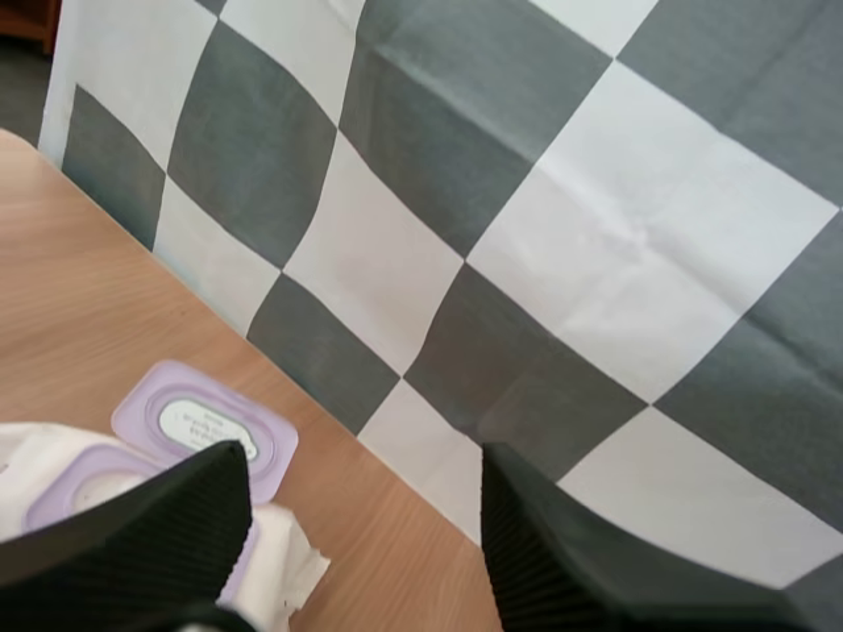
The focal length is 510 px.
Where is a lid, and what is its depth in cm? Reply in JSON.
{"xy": [179, 411], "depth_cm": 33.4}
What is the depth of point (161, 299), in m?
0.506
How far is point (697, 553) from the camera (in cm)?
36.8
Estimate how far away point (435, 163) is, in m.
0.352
